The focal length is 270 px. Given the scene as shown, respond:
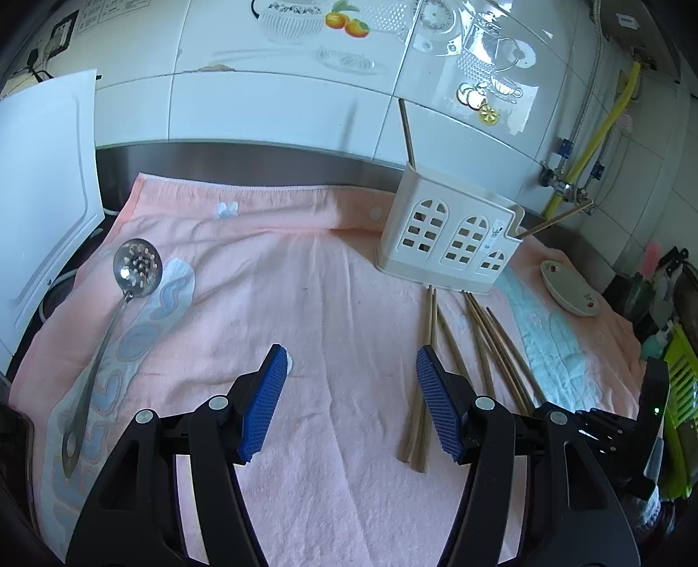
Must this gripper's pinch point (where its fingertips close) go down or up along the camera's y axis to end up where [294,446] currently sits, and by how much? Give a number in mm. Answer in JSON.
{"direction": "down", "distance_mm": 86}

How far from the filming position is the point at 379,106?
0.335 m

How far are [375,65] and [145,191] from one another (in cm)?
38.4

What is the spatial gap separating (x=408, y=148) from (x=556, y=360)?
37.6cm

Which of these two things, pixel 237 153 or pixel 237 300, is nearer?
pixel 237 300

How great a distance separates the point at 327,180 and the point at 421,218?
15.6cm

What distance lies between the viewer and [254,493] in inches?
5.18

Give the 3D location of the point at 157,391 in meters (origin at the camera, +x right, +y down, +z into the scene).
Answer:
(-0.154, 0.087, 0.159)

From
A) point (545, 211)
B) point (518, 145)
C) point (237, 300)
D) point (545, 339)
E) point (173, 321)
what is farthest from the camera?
point (545, 211)

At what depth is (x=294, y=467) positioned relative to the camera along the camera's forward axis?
0.155m

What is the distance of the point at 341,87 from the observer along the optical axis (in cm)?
30.8

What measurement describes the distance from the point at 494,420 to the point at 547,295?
53.7cm

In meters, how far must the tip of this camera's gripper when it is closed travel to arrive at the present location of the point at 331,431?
0.099

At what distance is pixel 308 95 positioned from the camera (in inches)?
12.17

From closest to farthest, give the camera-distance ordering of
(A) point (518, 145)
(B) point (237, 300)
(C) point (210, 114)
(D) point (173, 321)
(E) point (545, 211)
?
(D) point (173, 321) → (B) point (237, 300) → (C) point (210, 114) → (A) point (518, 145) → (E) point (545, 211)

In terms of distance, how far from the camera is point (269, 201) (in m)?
0.366

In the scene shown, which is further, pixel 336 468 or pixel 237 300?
pixel 237 300

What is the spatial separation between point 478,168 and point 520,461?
18.23 inches

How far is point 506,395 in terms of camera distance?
0.247 meters

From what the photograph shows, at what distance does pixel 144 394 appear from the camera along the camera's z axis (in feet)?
0.496

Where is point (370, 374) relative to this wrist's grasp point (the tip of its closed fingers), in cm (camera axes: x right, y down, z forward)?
(1.7, 5.0, 10.5)

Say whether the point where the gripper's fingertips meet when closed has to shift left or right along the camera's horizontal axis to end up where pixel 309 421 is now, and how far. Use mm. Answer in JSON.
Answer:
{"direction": "left", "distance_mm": 32}

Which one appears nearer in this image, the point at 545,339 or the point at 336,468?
the point at 336,468

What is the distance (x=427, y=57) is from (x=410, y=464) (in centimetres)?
49.6

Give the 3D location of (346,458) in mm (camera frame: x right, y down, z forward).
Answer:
(-4, 132, 171)

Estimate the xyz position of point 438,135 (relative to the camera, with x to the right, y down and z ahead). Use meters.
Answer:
(0.141, -0.240, 0.377)

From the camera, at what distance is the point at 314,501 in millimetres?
139
